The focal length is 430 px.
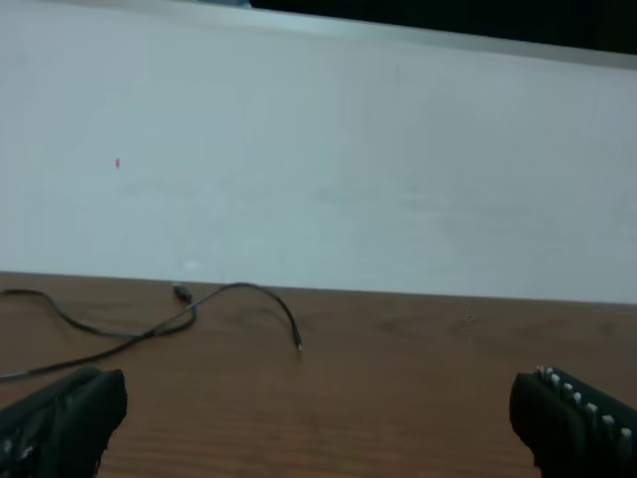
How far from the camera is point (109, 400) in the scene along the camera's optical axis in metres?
0.096

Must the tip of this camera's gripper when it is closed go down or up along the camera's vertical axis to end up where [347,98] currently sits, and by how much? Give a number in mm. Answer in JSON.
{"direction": "up", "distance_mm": 220}

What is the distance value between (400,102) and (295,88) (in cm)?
14.2

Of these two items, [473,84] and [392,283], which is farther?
[392,283]

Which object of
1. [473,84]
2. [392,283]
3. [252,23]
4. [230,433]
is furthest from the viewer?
[392,283]

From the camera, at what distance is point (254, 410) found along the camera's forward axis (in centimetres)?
39.6

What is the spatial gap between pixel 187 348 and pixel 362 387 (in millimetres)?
196

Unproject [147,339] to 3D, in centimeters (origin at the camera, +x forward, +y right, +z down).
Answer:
(48.5, -19.2, 11.3)

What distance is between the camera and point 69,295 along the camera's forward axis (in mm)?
560

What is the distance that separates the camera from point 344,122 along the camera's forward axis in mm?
582

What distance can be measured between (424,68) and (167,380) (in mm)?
487

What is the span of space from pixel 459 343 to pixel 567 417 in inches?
19.33

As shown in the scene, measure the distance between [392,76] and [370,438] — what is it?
438 millimetres

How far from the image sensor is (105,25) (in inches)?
20.60

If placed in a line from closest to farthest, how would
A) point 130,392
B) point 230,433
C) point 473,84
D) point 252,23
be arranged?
point 230,433
point 130,392
point 252,23
point 473,84

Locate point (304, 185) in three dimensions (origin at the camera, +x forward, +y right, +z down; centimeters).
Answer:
(60.3, -1.9, -7.5)

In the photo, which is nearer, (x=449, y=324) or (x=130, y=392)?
(x=130, y=392)

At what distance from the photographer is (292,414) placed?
0.395 m

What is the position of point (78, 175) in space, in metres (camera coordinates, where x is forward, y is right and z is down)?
(0.575, -0.320, -0.084)

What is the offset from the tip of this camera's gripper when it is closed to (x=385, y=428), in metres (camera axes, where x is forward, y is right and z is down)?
(0.294, 0.061, 0.138)

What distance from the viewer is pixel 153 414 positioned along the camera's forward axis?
0.378 m

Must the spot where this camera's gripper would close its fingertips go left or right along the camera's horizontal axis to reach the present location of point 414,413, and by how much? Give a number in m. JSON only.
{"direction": "right", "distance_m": 0.093}

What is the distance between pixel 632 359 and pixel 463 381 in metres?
0.259

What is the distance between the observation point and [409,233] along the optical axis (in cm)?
63.6

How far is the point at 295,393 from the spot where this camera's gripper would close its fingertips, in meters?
0.349

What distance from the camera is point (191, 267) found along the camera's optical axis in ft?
2.057
